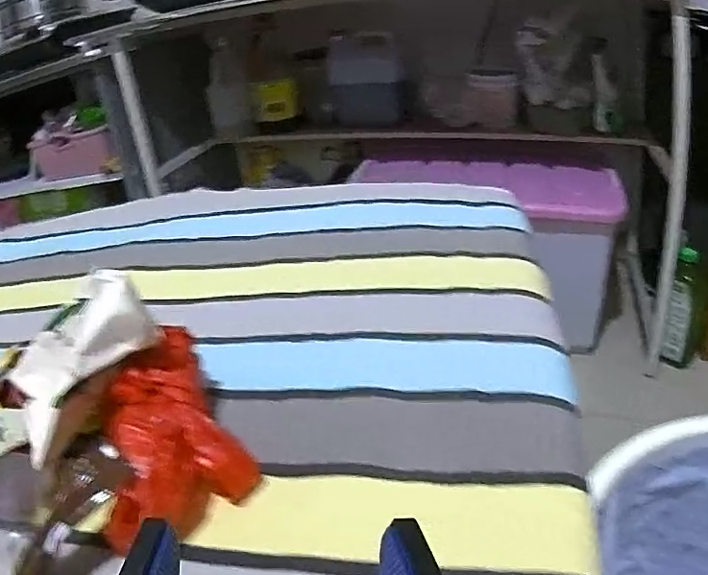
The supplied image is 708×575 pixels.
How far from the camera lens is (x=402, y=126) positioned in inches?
49.60

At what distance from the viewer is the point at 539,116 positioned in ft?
3.825

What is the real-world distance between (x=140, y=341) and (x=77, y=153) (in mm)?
1066

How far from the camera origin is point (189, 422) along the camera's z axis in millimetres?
237

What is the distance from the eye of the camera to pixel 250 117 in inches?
53.28

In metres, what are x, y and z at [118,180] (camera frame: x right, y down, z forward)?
(-0.497, -0.244, 1.197)

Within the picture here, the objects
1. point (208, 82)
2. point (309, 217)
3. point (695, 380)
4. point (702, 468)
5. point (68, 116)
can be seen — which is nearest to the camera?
point (702, 468)

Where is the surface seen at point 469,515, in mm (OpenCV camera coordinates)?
(48, 88, 219)

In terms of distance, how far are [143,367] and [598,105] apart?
3.717 feet

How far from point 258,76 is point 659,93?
884 mm

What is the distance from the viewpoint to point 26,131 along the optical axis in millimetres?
1321

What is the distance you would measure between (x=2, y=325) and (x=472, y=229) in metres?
0.380

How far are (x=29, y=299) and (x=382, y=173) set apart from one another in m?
0.857

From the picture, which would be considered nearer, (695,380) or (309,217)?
(309,217)

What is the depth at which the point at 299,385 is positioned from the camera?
30.5cm

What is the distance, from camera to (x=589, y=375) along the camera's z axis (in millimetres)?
1091

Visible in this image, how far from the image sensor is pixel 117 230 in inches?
21.59

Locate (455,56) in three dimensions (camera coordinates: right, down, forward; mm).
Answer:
(247, -546, 1303)

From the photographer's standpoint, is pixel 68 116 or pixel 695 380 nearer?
pixel 695 380

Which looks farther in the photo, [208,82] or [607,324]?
[208,82]

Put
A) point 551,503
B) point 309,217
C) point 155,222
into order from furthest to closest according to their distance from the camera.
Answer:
point 155,222, point 309,217, point 551,503

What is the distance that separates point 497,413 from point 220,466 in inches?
5.13

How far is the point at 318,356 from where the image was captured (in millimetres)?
325
